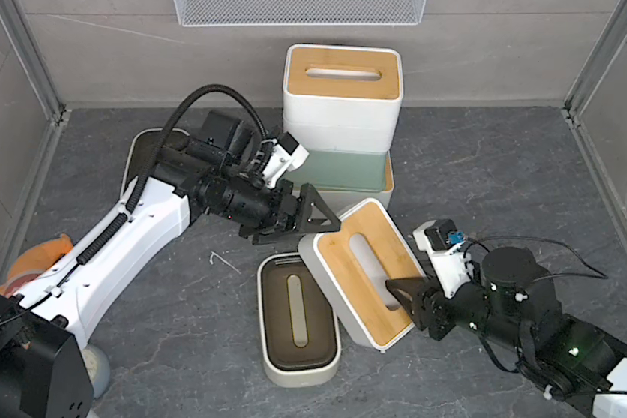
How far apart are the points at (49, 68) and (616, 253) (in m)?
1.198
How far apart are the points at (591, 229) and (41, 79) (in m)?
1.160
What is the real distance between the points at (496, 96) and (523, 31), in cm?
19.4
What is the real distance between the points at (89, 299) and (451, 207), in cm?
76.6
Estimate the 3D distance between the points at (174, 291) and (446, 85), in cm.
74.7
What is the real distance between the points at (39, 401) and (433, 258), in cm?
45.7
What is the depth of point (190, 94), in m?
0.664
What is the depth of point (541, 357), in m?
0.577
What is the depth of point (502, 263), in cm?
60.6
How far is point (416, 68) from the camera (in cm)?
119.2
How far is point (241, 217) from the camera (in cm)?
68.6
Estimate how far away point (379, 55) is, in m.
0.876
